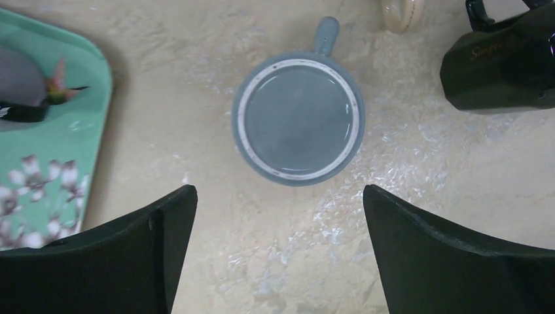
> left or right: which way must the floral tray near <49, 153> be moved to line up with the gripper?
(A) left (B) right
B
> Assuming the fingertips can cover 30 centimeters in a straight line, is the beige mug too far for them to reach?
(A) Yes (B) No
B
> Would a 5.8 centimeters advance along the gripper axis move the fingertips beyond the level of the floral tray near <49, 153>?
(A) No (B) Yes
A
